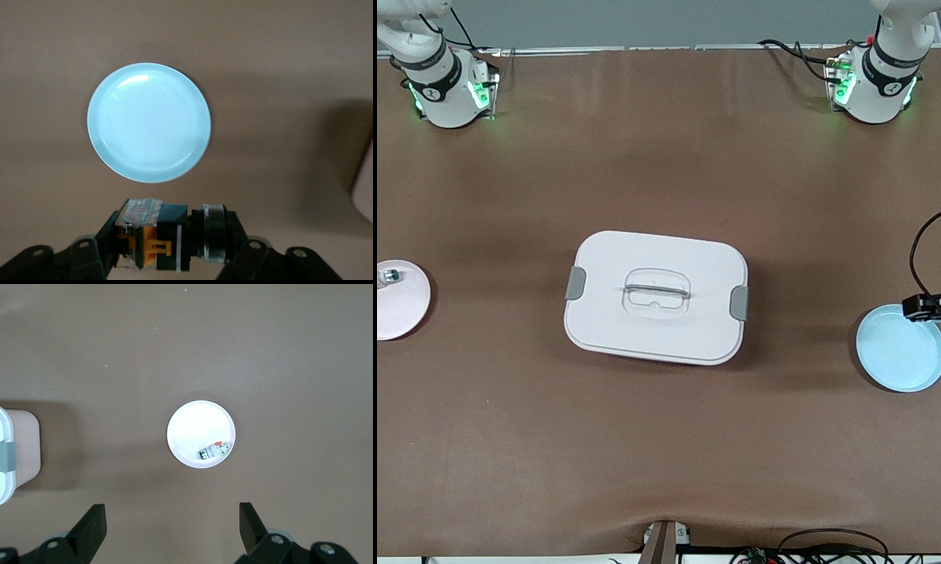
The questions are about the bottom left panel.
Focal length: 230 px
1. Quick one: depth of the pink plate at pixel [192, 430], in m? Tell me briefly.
Estimated at 0.626 m.
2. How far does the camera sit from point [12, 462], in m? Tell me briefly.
Somewhere near 0.497 m.
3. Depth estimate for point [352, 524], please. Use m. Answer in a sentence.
It's about 0.644 m away.
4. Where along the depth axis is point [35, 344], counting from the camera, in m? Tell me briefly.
Depth: 0.623 m.
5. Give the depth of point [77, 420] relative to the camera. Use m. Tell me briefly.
0.638 m, roughly.
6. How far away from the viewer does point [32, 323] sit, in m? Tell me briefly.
Somewhere near 0.618 m.
